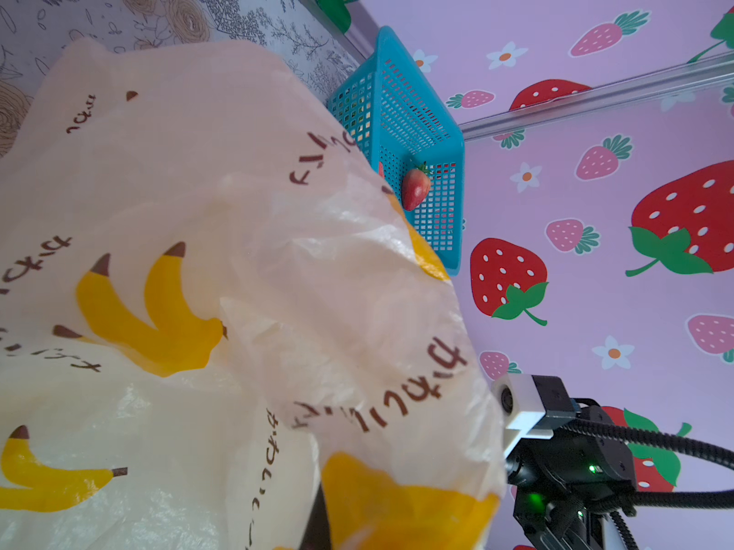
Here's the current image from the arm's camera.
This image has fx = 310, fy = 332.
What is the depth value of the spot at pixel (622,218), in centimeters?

The z-distance from the camera to the spot at pixel (622,218) is 66 cm.

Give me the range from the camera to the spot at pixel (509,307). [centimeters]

In this image, the depth of the spot at pixel (509,307) is roughly 76 cm.

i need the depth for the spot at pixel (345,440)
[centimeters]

Relative to the camera, the spot at pixel (345,440) sits at a depth of 7 cm.

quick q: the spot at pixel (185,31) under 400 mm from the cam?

Yes.

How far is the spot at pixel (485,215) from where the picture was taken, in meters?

The spot at pixel (485,215) has a depth from the camera of 0.79 m.

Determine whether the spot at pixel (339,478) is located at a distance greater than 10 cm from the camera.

No.

